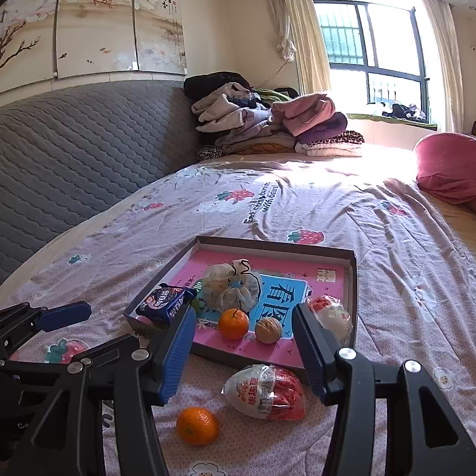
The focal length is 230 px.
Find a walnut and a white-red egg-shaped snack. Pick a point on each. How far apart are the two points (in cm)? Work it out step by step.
Walnut: pixel (268, 329), depth ≈ 25.2 cm
White-red egg-shaped snack: pixel (334, 318), depth ≈ 22.4 cm
Gap in the image plane ≈ 7.0 cm
Depth gap = 25.2 - 22.4 = 2.8 cm
Total distance = sqrt(gap in the image plane^2 + depth gap^2) = sqrt(7.0^2 + 2.8^2) = 7.5 cm
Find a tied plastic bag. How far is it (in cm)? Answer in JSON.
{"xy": [232, 285], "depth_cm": 31.8}
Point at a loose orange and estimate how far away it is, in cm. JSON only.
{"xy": [197, 425], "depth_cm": 15.8}
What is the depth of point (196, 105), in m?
1.254
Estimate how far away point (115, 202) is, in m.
0.849
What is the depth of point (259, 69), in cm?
209.2
